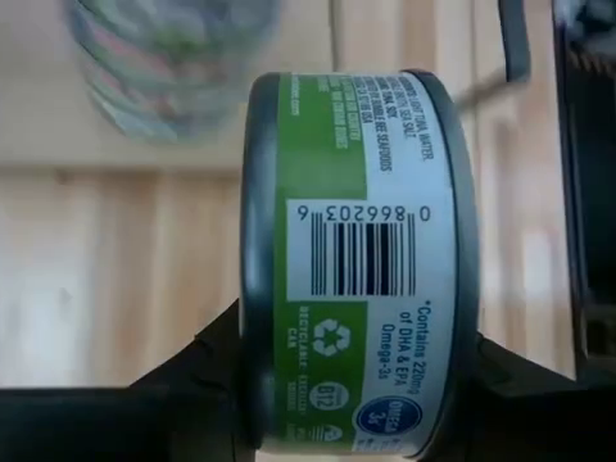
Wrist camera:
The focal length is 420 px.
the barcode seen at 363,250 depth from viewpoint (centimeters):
6.3
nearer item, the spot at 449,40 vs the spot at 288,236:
spot at 288,236
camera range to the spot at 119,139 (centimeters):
21.4
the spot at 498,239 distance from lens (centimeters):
37.4
